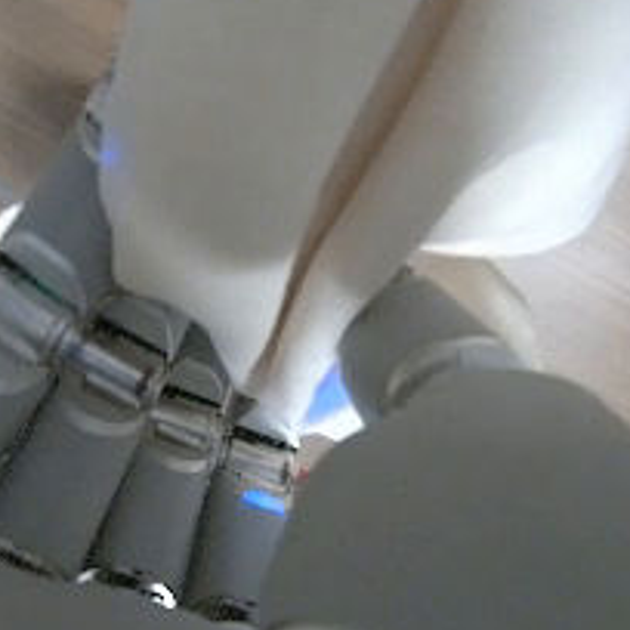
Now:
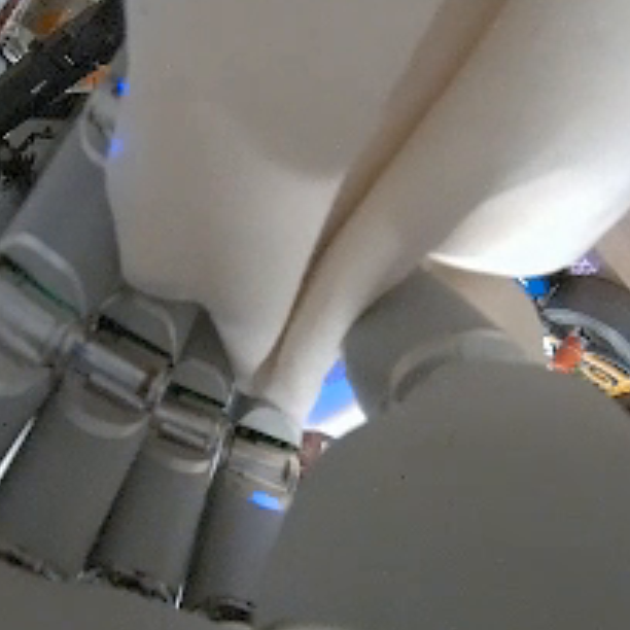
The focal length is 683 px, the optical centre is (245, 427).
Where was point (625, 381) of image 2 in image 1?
hidden
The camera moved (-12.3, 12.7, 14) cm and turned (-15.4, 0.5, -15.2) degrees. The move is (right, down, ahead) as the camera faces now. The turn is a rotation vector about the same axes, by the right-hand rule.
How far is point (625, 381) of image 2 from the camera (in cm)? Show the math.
Same point in image 1: hidden, so can't triangulate
Depth ~ 89.4 cm
